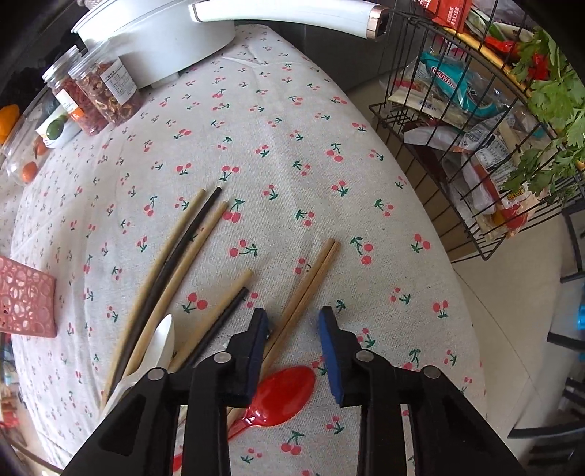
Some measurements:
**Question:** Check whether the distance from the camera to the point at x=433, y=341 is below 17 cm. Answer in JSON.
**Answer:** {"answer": true}

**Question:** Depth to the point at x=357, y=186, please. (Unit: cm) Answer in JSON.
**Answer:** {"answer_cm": 14.5}

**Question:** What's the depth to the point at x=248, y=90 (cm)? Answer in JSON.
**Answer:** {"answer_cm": 18.2}

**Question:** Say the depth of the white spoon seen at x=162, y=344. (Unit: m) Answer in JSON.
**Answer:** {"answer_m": 0.109}

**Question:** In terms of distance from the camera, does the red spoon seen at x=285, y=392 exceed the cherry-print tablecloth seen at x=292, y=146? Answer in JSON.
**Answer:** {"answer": false}

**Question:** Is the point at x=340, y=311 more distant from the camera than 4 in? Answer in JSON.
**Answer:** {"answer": true}

